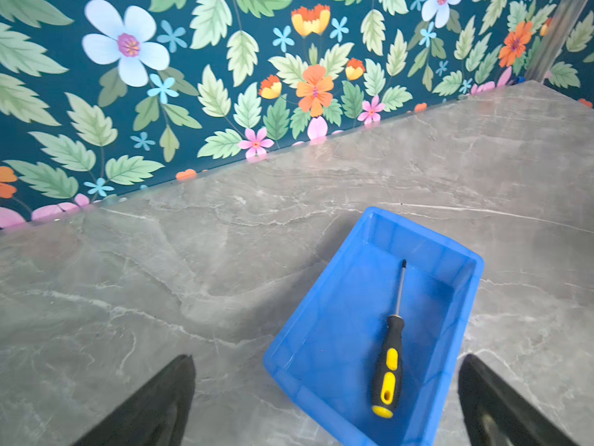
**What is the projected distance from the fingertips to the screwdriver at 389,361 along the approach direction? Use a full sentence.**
The forward distance from the fingertips along the approach axis to the screwdriver at 389,361 is 102 mm.

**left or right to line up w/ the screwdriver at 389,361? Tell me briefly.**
The screwdriver at 389,361 is positioned to the gripper's right.

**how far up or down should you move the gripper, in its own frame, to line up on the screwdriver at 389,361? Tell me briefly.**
Go 134 mm down.

